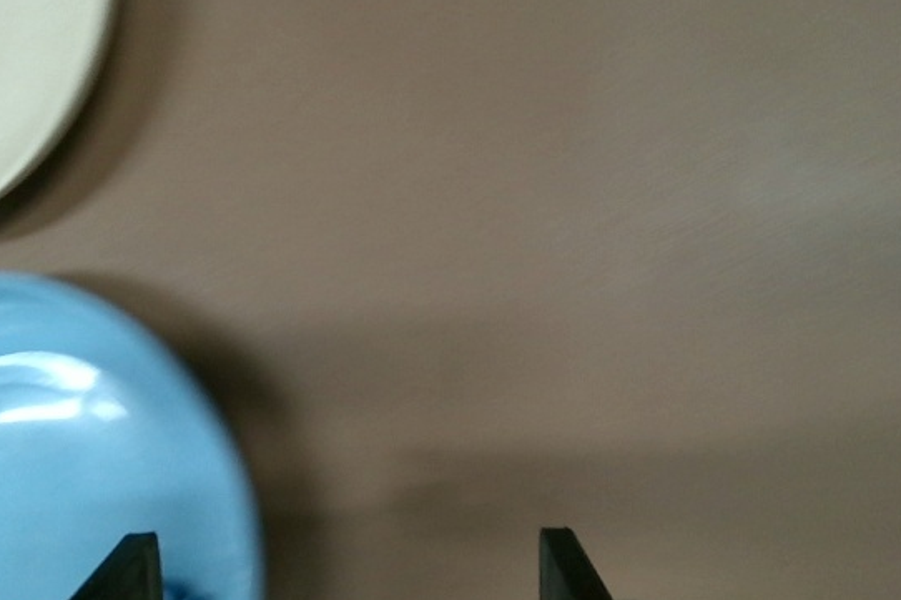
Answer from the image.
The fingertips would draw even with the blue plate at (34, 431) after a forward move of 3.1 in.
Measured left/right from the fingertips, the blue plate sits 4.9 in left.
